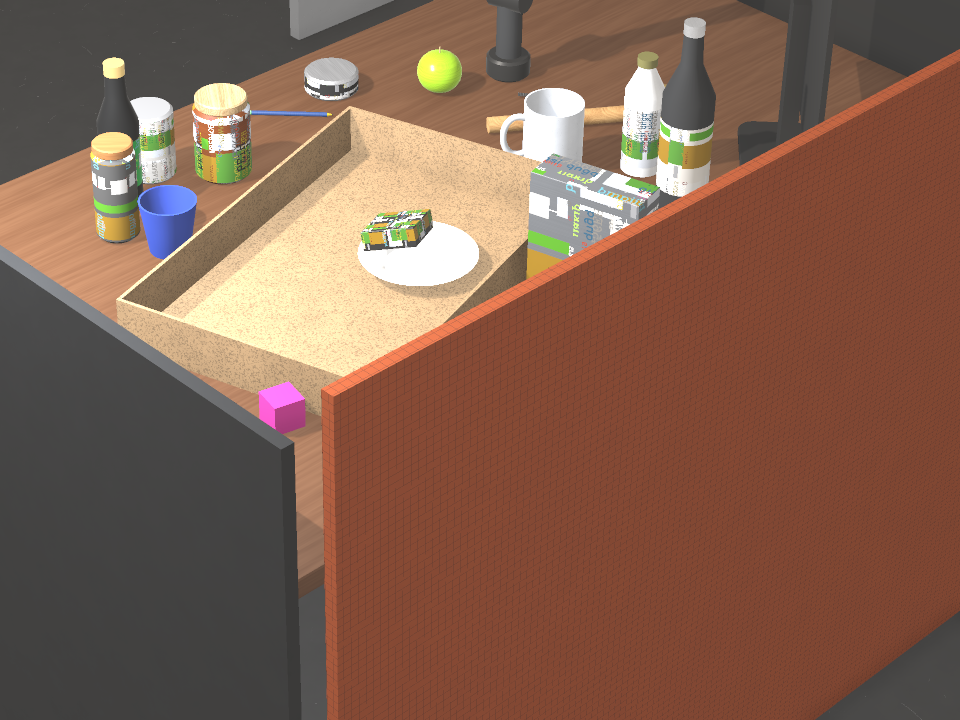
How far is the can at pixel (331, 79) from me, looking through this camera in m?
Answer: 3.86 m
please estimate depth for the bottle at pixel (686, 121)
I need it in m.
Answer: 3.52 m
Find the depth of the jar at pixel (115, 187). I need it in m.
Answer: 3.47 m
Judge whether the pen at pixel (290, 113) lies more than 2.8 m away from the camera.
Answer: yep
